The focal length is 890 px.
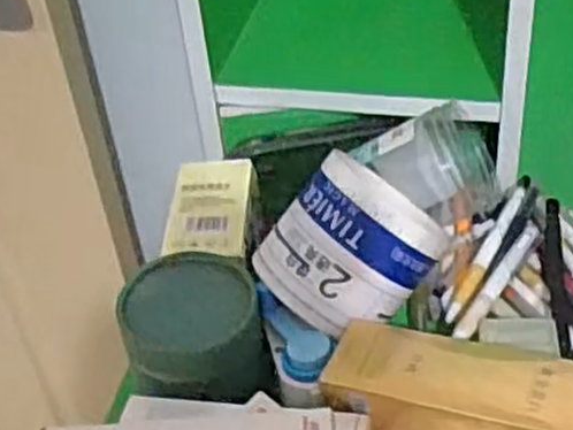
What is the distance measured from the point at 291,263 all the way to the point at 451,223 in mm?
174

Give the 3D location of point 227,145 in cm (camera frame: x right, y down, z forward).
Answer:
(-4.5, -5.4, 69.6)

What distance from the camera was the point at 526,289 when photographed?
609mm

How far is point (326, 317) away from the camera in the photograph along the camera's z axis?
53.0 centimetres

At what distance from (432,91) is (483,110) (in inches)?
10.03

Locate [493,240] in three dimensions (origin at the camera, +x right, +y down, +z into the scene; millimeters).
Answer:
(147, 19, 627)

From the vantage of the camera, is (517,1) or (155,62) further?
(155,62)

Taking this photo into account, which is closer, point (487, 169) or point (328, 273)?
point (328, 273)

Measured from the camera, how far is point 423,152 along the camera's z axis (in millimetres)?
661

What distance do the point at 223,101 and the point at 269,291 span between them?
0.195 m

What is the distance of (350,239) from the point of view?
0.526m

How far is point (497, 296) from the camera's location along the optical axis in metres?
0.596

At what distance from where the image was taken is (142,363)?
0.538 m

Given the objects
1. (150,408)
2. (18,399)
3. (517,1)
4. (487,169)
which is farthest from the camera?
(18,399)

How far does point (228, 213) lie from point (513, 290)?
20.4 cm

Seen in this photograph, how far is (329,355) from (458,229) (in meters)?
0.186

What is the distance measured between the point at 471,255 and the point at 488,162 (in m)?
0.087

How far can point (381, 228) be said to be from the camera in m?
0.519

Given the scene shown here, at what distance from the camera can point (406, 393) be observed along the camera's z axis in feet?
1.576

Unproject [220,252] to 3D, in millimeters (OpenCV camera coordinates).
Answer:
(-42, 24, 578)

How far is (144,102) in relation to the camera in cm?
93.7

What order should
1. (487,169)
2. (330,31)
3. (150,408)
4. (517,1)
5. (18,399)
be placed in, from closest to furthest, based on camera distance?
(150,408), (517,1), (487,169), (330,31), (18,399)

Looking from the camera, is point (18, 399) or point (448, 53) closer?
point (448, 53)
